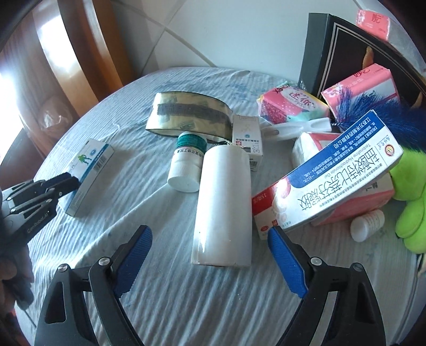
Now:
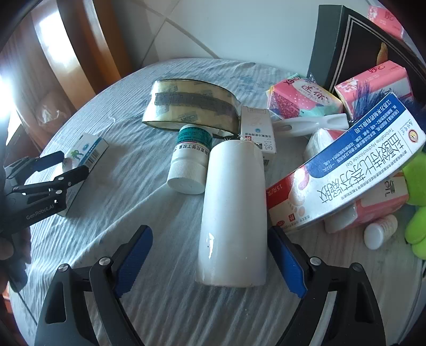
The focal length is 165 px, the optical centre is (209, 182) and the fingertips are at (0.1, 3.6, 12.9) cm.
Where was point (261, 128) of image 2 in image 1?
[250, 134]
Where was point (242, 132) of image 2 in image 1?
[233, 138]
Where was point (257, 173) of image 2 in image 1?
[244, 175]
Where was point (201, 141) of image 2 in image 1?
[196, 145]
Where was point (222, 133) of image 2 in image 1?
[216, 139]
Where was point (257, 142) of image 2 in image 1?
[246, 146]
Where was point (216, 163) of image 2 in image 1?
[209, 165]
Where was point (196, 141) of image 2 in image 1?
[192, 146]
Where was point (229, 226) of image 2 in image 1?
[220, 218]
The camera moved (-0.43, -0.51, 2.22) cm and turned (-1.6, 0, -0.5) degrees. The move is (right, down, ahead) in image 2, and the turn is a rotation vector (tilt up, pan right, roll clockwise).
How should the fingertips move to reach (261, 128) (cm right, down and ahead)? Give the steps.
Match in image 1: (250, 134)
Lens distortion: too large to triangulate
Depth ≈ 14.1 cm
Right of the camera ≈ 4.7 cm
Down from the camera ≈ -5.0 cm
From the fingertips = (right, down, depth) − fingertips = (4.7, -5.0, 14.1) − (0.1, 3.6, 12.9) = (4.6, -8.6, 1.2) cm
Between the fingers? no
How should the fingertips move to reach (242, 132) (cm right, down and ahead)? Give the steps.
Match in image 1: (233, 138)
Lens distortion: small
Corrected for the turn = (233, 138) rotated by (1.6, 0, 0.5) degrees = (234, 133)
Shift in x = 234 − 242 = -8 px, too small to triangulate
Depth ≈ 14.0 cm
Right of the camera ≈ 2.9 cm
Down from the camera ≈ -4.4 cm
From the fingertips = (right, down, depth) − fingertips = (2.9, -4.4, 14.0) − (0.1, 3.6, 12.9) = (2.8, -8.0, 1.1) cm
Between the fingers? no
